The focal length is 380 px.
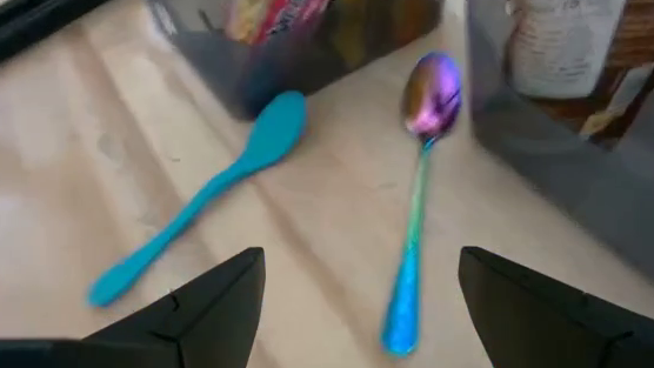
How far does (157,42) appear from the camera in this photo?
1.202 ft

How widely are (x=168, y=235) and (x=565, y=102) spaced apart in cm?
22.9

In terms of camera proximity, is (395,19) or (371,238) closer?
(371,238)

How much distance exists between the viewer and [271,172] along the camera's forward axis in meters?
0.25

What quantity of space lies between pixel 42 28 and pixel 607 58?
1.610ft

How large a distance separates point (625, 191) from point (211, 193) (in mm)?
220

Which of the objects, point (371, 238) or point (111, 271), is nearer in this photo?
point (371, 238)

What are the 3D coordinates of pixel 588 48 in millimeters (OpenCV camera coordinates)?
(104, -54, 152)

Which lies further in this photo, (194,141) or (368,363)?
(194,141)

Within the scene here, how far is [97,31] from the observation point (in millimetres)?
402

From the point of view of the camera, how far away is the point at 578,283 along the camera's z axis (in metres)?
0.18

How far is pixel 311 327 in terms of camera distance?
0.633 ft

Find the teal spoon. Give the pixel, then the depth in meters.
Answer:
(199, 200), 0.247 meters

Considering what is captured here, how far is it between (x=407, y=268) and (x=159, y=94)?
25.5 centimetres

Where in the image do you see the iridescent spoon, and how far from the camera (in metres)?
(416,206), 0.215 metres

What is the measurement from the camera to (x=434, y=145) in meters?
0.23

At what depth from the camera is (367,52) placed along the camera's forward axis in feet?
0.88

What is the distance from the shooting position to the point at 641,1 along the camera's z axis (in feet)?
0.46

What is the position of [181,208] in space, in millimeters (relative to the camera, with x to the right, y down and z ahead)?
(-97, 17, 253)
